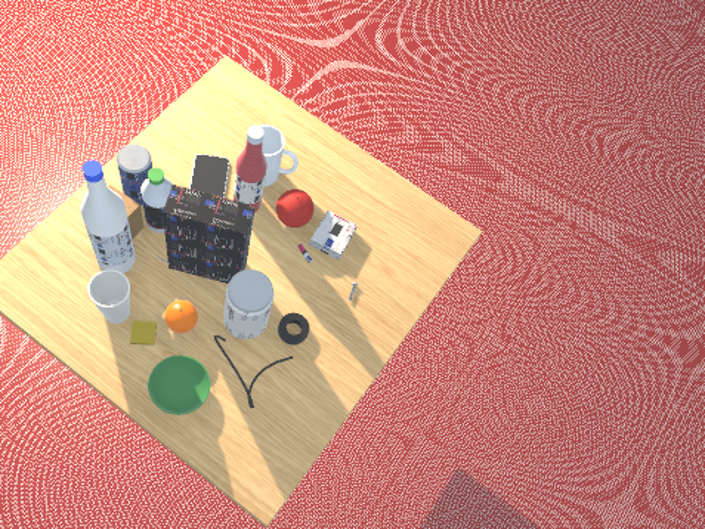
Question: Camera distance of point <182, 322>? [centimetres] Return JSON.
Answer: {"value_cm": 112.7}

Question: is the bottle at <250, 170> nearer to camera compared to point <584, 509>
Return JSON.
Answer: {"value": true}

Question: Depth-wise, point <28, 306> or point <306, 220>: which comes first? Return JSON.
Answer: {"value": "point <28, 306>"}

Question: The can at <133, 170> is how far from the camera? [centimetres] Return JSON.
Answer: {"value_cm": 117.2}

